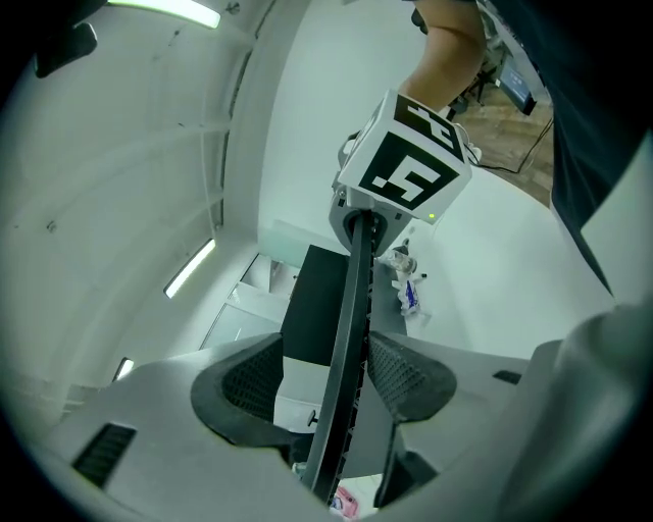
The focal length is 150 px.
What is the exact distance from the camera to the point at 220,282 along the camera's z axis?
2.753 m

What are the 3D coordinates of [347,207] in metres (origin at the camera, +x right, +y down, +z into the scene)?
(0.025, -0.061, 0.172)

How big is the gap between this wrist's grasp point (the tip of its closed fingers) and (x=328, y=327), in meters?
0.558

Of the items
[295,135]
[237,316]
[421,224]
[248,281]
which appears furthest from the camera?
[248,281]

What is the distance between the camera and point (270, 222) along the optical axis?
10.231 ft

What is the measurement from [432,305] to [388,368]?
20.87 inches

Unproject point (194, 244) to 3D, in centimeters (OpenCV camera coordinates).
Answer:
(-265.8, -32.4, 256.8)

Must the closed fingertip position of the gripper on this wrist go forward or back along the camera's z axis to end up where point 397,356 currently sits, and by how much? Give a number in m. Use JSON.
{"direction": "back", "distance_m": 0.047}

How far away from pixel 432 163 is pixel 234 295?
10.867 ft

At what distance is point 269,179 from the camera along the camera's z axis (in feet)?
8.299

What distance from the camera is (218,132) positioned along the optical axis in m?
1.943

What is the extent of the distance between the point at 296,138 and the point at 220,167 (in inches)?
68.49

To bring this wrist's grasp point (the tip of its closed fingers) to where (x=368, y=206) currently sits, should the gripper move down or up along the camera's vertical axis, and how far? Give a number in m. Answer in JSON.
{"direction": "up", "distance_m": 0.101}

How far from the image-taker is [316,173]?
2.320 meters

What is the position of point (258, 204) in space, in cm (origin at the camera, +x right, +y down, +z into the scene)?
(-136.7, -114.4, 291.0)

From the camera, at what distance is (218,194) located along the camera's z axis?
2.791 metres

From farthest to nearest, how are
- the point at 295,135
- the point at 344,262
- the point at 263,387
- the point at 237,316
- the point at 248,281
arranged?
the point at 248,281, the point at 237,316, the point at 295,135, the point at 344,262, the point at 263,387

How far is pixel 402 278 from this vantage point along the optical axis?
67.9cm

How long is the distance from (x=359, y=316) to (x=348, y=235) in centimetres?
12.7

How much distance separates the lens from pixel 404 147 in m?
0.070

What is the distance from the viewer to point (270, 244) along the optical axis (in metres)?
3.453

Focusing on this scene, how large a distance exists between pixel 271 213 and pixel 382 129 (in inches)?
127.59

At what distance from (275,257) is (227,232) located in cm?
148.9

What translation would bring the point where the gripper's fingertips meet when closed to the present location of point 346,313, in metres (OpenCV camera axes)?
(0.008, -0.013, 0.002)

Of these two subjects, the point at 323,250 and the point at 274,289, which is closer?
the point at 323,250

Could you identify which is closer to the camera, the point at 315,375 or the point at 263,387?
the point at 263,387

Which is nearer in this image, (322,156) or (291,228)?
(322,156)
